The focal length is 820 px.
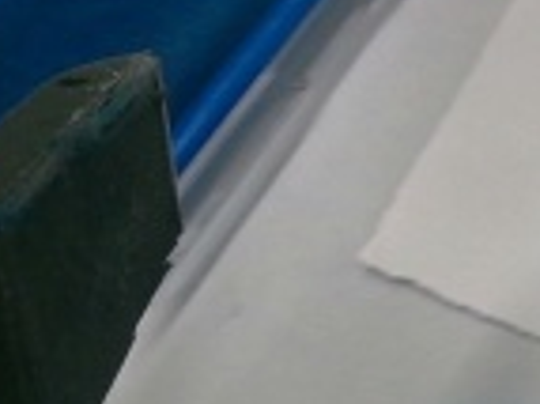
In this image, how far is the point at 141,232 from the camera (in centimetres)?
9.7

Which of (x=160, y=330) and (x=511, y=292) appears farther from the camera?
(x=160, y=330)

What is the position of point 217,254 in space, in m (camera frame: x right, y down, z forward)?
(-0.009, 0.010, 0.166)

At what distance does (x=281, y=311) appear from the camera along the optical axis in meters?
0.155

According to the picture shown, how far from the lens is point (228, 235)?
0.167 metres

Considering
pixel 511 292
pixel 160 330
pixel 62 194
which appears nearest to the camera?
pixel 62 194

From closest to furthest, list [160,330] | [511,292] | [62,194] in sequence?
1. [62,194]
2. [511,292]
3. [160,330]

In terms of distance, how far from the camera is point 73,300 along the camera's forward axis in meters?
0.082

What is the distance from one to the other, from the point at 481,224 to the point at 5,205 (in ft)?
0.321

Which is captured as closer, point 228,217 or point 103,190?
point 103,190

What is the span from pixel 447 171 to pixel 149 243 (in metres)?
0.076

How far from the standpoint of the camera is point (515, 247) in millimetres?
145

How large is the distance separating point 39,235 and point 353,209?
0.301ft

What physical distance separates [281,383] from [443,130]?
0.058 m

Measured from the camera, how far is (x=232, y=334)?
6.13 inches

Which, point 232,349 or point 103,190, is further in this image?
point 232,349

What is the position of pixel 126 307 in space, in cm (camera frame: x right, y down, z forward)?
(-1.5, 1.1, 9.3)

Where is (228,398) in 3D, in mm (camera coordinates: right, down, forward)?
(-6, 34, 150)

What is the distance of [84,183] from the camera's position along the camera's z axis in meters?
0.084

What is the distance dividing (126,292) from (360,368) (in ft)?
0.205

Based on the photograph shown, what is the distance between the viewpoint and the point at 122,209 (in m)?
0.092

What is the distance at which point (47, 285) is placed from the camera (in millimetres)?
77
